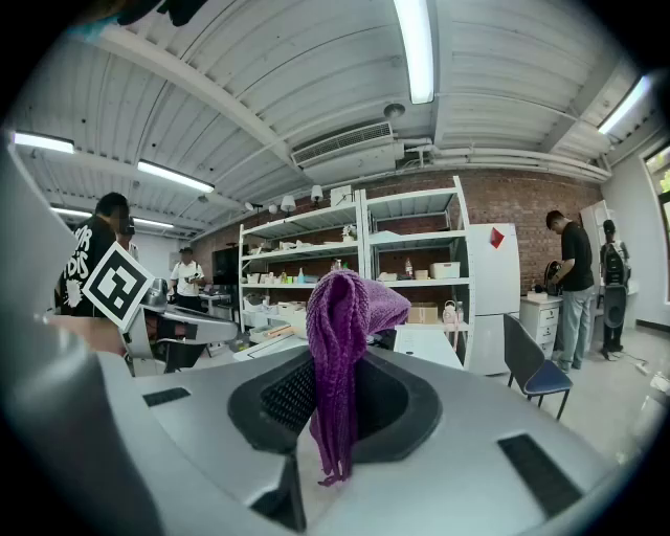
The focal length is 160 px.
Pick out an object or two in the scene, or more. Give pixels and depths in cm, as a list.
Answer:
- white square table (425, 343): 60.1 cm

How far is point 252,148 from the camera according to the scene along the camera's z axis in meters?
1.763

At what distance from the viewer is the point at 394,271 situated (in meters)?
2.019

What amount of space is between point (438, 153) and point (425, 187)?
1.674ft

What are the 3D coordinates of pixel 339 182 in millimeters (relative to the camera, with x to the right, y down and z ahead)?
(61, -1298, 2228)

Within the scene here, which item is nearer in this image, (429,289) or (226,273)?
(429,289)

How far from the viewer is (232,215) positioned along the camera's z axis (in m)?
3.462

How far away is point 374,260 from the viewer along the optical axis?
1.967m

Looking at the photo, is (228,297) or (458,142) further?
(228,297)

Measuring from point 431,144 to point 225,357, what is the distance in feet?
12.871

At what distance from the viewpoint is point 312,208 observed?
2.577m

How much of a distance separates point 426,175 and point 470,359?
232.8cm

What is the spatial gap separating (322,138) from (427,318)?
2.463 metres

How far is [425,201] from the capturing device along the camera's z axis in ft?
4.960

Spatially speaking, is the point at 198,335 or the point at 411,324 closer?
the point at 198,335

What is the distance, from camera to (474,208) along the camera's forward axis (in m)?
1.616

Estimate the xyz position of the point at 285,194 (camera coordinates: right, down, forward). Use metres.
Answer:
(-1.025, -1.509, 2.971)

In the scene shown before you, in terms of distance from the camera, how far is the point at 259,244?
2.449 meters
